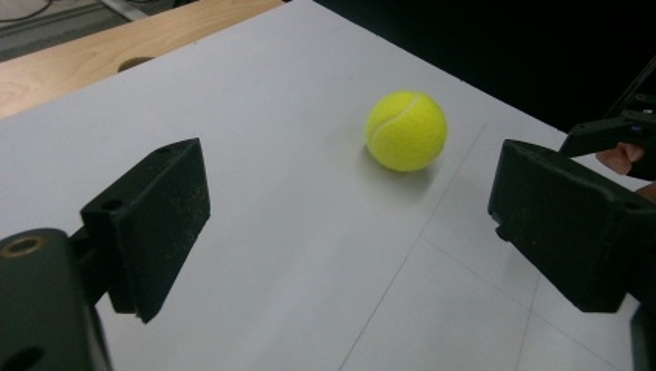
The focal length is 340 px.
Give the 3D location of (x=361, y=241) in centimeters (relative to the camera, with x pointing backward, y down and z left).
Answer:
(-24.8, 4.1, -2.5)

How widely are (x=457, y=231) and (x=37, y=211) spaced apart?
11.69 inches

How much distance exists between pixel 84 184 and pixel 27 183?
1.33 inches

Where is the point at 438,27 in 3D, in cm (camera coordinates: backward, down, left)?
(-95.0, -45.2, -31.5)

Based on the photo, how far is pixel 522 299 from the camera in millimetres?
244

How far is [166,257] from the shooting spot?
0.080 meters

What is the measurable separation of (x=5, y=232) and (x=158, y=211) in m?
0.199

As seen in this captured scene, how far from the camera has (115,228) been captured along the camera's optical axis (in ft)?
0.215

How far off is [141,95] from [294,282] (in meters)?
0.215

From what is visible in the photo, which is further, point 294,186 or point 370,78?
point 370,78

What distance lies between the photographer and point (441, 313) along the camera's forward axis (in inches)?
8.89

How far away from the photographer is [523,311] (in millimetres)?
238

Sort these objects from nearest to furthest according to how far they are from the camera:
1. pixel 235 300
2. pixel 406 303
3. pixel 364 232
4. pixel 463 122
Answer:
pixel 235 300, pixel 406 303, pixel 364 232, pixel 463 122

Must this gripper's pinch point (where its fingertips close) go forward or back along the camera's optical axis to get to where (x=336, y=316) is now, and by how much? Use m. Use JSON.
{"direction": "forward", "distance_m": 0.103}

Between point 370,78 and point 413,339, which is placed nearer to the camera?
point 413,339

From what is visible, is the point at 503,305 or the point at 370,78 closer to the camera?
the point at 503,305

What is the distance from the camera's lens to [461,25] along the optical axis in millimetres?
900

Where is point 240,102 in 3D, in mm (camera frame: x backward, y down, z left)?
(-314, -78, 82)

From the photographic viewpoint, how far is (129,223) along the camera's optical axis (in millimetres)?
67

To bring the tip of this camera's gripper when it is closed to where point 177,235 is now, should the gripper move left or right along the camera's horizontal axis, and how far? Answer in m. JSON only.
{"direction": "left", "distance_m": 0.043}

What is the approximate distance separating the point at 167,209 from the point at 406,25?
1.107 m

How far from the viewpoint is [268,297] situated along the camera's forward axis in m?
0.209

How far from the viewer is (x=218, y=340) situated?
0.618ft

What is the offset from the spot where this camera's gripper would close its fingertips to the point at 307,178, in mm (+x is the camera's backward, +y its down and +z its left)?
(-167, -1, 22)

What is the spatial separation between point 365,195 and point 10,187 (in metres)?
0.246

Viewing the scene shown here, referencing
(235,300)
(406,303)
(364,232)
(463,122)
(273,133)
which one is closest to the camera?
(235,300)

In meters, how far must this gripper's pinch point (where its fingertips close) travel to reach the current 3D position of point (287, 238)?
0.140
